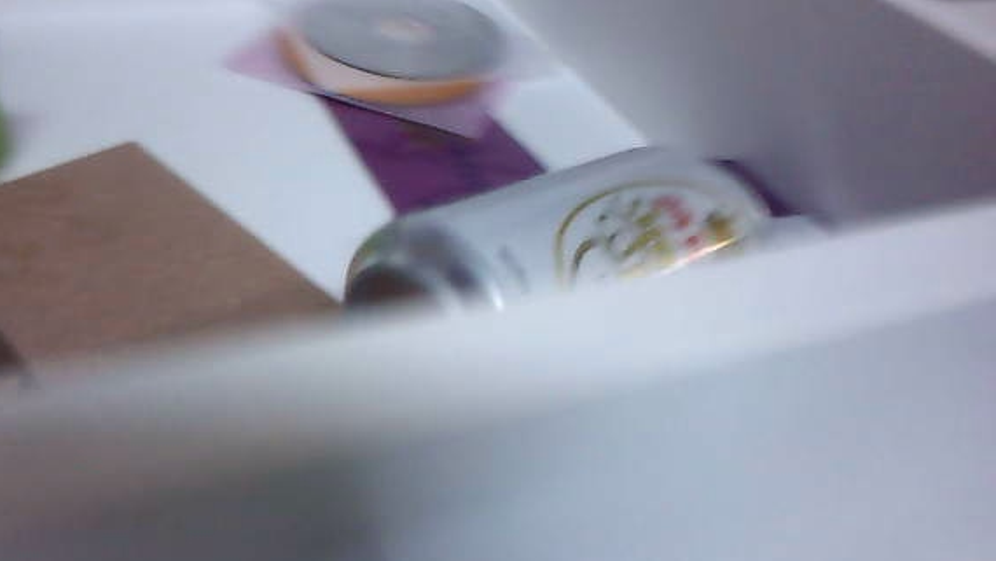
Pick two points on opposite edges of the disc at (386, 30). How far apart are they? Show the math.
Real size ≈ 11.6 cm
Endpoints: (298, 18), (502, 48)
Size in pixels = √((502 - 298)² + (48 - 18)²) = 206 px
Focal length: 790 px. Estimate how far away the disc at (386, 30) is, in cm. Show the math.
Distance from the camera = focal length · real size / size in pixels = 790 · 11.6 / 206 = 44.5 cm
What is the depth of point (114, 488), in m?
0.08
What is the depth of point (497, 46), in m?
0.46
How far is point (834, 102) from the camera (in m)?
0.30
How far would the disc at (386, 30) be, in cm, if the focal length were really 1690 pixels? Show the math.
Distance from the camera = focal length · real size / size in pixels = 1690 · 11.6 / 206 = 95.2 cm
